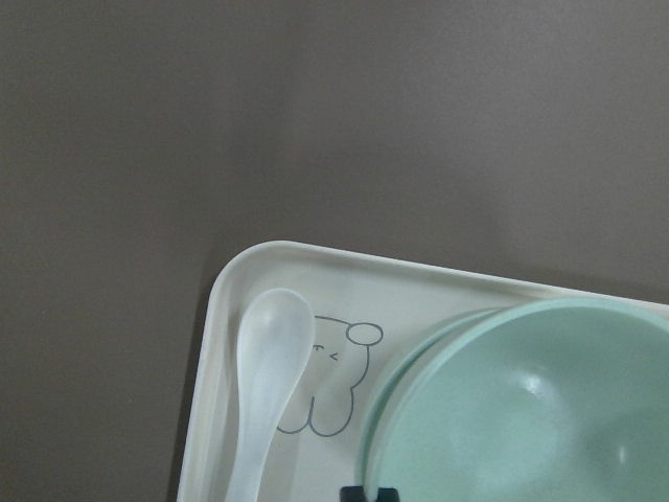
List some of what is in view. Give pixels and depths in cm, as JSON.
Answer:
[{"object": "held bowl", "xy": [544, 419], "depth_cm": 21.0}]

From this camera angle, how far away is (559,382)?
20.6cm

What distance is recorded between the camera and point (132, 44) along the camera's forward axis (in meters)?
0.230

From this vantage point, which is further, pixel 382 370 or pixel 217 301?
pixel 382 370

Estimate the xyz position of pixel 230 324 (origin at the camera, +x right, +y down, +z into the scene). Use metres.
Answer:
(-0.052, 0.035, 0.243)

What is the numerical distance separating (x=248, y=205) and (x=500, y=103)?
0.140 metres

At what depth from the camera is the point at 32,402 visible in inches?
9.37

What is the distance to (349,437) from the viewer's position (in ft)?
0.839

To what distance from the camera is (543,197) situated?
10.22 inches

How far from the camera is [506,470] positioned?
8.24 inches

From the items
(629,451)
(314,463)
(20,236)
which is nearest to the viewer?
(629,451)

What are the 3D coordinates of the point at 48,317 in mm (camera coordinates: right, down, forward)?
(-139, 31, 236)

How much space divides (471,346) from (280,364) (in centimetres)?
9.1

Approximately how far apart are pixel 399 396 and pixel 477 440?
0.141ft

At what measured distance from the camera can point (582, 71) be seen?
0.841 feet

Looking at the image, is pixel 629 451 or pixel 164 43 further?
pixel 164 43

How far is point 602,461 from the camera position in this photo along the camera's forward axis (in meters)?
0.204

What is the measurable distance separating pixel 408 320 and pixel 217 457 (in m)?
0.120
